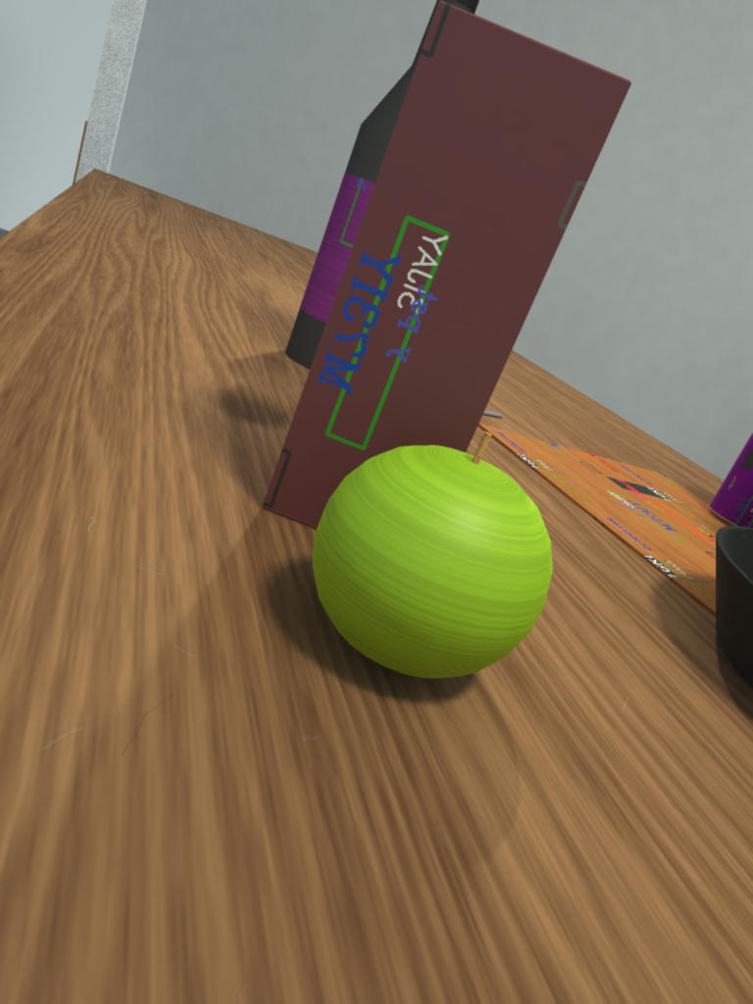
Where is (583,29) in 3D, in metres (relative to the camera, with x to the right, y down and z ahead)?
(0.844, -1.922, 2.909)

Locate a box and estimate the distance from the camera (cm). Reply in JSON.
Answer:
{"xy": [446, 251], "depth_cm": 26.8}

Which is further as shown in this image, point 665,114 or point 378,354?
point 665,114

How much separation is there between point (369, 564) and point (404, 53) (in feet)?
12.584

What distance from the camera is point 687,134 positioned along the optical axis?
2.727 meters

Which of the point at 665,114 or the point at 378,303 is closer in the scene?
the point at 378,303

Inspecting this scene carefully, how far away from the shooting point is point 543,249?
0.868 ft

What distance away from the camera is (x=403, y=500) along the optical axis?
20.4cm

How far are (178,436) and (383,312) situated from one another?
13.0 cm

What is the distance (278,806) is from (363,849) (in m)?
0.022

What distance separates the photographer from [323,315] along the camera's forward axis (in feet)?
1.879

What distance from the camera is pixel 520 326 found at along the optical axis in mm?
274

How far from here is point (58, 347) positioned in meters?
0.403

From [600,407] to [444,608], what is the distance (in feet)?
3.160

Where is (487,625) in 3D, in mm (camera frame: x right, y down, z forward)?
(32, 35, 204)

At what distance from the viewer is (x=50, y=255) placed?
61.3 cm

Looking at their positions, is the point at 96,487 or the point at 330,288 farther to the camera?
the point at 330,288

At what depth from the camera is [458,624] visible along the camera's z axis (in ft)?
0.660
